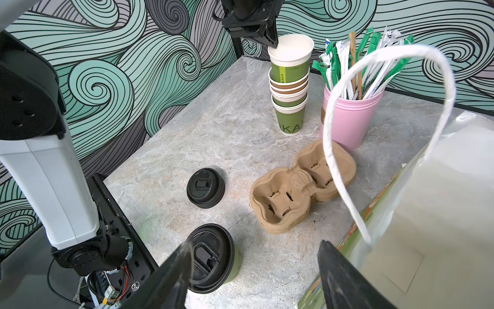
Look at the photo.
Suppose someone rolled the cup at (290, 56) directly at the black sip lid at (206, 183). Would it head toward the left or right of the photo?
Left.
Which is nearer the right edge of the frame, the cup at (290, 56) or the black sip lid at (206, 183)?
The cup.
